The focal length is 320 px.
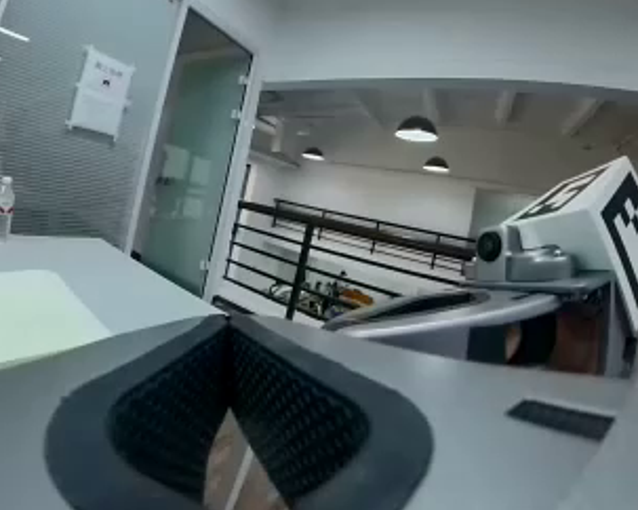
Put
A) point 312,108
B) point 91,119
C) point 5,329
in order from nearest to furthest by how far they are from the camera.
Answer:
point 5,329 → point 91,119 → point 312,108

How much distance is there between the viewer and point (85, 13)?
101.1cm

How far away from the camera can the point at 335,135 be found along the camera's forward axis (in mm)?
5328

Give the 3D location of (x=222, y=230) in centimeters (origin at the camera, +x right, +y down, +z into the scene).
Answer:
(-80.2, -18.4, 259.4)

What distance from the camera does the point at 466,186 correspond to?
17.964ft

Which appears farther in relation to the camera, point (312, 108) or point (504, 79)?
point (312, 108)

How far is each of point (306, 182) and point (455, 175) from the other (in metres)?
2.64

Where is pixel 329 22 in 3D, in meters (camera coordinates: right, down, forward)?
(0.191, -1.890, 2.217)

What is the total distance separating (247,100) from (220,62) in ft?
1.35

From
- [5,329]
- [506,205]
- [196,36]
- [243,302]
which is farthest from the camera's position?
[506,205]

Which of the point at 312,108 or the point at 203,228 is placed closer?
the point at 203,228

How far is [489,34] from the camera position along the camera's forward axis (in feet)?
5.83

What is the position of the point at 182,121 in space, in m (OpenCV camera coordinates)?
(-0.961, -0.940, 1.976)

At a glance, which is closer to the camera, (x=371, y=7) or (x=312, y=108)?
(x=371, y=7)

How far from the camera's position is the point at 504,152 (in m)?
5.24

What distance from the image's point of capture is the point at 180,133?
6.541 feet

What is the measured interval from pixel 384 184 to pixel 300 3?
3644 millimetres

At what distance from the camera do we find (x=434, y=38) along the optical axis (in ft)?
6.33

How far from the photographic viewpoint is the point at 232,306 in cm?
273.5

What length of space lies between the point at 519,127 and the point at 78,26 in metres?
6.35

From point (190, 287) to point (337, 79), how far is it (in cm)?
213.3

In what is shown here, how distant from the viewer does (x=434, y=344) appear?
12.6 cm

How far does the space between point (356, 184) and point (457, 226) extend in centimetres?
187.9
